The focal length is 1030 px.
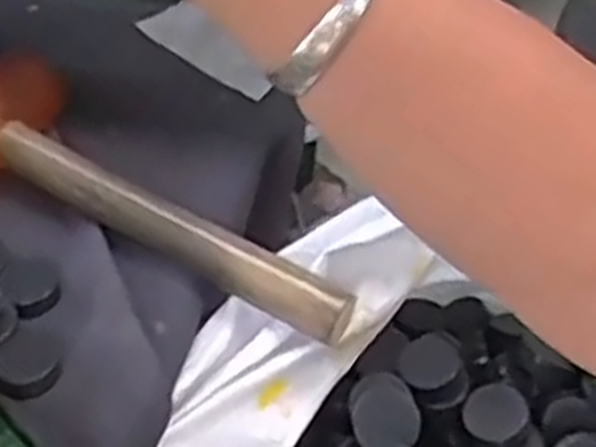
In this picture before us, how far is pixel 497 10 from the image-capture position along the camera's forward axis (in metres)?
0.33

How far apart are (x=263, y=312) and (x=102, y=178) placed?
0.12 m

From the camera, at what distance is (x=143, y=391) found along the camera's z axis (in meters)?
0.52

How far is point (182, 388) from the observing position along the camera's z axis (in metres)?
0.56

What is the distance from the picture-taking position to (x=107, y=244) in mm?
586

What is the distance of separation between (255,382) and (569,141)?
0.29 m

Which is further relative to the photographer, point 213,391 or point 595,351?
point 213,391

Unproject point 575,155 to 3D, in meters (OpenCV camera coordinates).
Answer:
(0.084, -0.021, 0.318)

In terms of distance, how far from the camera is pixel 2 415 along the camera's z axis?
1.635 feet

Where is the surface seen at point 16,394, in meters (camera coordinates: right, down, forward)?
(-0.140, 0.084, 0.516)

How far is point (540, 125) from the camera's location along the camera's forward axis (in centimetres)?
31.7

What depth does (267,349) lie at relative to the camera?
0.56m

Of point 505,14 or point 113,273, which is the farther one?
point 113,273

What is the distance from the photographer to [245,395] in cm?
56.2

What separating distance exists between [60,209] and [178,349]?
122mm

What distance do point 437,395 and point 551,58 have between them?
0.28 m

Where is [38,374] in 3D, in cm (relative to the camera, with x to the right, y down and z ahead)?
(-13.3, 7.6, 52.7)

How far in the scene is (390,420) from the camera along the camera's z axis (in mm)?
533

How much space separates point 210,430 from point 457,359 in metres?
0.14

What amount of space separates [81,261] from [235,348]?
10.2 cm
